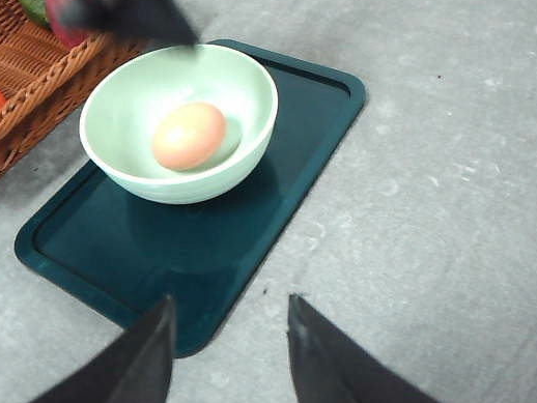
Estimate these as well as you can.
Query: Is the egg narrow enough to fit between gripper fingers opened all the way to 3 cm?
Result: no
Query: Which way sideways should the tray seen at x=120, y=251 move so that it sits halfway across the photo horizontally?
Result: right
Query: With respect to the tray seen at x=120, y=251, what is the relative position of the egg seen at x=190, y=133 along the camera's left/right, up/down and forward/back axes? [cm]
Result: right 4.6 cm, up 8.3 cm, forward 1.6 cm
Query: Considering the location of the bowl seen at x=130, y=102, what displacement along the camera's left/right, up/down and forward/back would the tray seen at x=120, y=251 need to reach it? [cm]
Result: right 0.0 cm, up 10.9 cm, forward 3.0 cm
